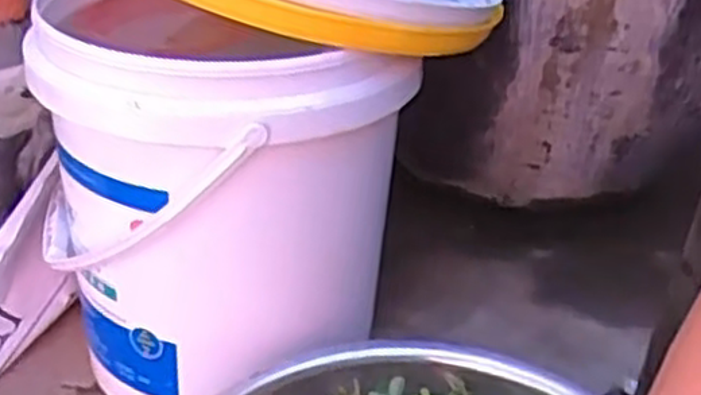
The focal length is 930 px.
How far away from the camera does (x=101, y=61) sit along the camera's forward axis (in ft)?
1.939

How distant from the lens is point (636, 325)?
0.925 metres

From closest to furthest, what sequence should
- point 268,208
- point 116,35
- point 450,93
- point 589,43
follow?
point 268,208, point 116,35, point 589,43, point 450,93

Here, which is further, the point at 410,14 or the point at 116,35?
the point at 116,35

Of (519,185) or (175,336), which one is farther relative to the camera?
(519,185)

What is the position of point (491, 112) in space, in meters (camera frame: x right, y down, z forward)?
(0.145, -0.087, 0.952)

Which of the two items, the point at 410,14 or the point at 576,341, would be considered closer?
the point at 410,14

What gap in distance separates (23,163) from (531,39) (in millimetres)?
460

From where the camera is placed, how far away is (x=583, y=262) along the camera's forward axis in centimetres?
101.6

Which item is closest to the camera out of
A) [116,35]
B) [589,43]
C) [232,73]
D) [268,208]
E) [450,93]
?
[232,73]

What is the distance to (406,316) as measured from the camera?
0.917m

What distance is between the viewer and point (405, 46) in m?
0.620

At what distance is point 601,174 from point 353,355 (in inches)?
17.42

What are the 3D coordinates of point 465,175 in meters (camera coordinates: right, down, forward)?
(0.133, -0.025, 1.071)

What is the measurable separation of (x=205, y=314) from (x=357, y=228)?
0.442 feet

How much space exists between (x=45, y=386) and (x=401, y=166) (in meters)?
0.470

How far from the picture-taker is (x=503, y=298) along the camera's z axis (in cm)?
94.8

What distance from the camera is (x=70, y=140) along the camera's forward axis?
66.1 cm

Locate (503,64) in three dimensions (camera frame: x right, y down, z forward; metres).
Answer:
(0.149, -0.130, 0.899)

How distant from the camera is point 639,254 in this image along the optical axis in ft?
3.394

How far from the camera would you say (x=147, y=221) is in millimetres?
647

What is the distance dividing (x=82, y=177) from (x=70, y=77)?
8.7cm

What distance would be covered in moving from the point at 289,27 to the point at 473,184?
52.6cm
